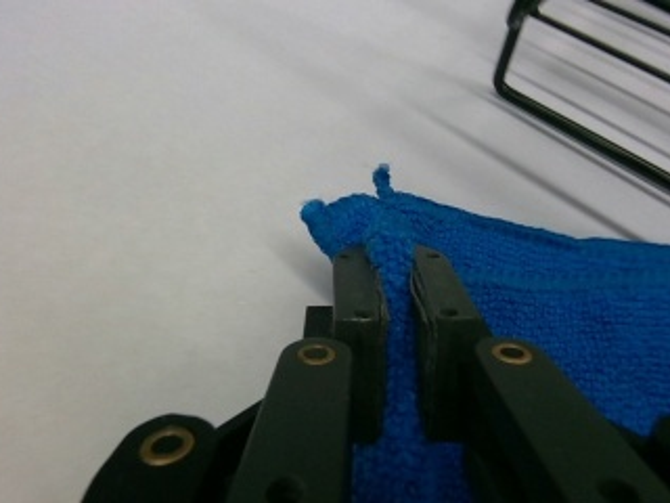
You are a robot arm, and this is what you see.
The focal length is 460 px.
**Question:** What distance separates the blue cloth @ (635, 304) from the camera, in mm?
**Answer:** 107

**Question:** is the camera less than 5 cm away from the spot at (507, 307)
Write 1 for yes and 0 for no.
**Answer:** 0

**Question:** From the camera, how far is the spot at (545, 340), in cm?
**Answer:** 10.1

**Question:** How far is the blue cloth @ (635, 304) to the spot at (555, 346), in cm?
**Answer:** 2.5

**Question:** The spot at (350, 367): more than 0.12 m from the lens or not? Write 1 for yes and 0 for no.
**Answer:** 0

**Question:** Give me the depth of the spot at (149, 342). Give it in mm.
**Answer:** 125

